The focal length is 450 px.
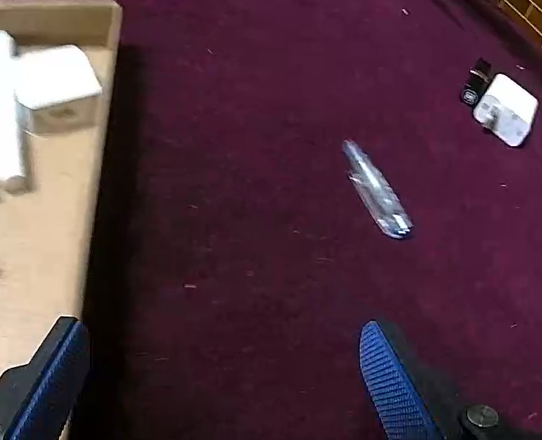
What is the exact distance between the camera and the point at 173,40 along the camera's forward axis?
0.308 metres

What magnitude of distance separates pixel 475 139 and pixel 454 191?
73 millimetres

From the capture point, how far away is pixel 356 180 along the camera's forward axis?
26.1 centimetres

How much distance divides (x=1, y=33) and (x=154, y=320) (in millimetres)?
232

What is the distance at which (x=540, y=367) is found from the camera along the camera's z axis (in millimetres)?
213

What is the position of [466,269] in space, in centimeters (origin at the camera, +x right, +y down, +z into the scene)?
(11.3, 2.9, 24.1)

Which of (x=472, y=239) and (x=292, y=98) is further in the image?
(x=292, y=98)

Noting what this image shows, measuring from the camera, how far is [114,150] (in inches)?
9.18

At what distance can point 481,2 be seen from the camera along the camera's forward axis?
466mm

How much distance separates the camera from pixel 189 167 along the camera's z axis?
23.8cm

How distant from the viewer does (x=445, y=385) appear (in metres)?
0.084

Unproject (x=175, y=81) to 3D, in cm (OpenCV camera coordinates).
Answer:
(-6.1, -9.1, 27.9)

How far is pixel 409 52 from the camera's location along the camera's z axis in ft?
1.237

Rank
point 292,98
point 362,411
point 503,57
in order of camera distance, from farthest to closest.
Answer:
point 503,57
point 292,98
point 362,411

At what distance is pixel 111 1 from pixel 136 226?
6.42 inches

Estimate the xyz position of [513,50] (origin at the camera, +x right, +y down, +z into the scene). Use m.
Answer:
(0.287, -0.191, 0.440)

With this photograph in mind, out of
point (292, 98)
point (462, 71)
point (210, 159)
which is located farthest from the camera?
point (462, 71)

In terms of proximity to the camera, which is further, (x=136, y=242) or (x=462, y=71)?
(x=462, y=71)

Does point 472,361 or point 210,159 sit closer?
point 472,361

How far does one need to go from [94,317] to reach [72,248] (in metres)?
0.037

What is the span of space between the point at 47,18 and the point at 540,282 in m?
0.369

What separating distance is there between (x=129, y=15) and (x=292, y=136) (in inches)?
6.84

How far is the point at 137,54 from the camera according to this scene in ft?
0.951
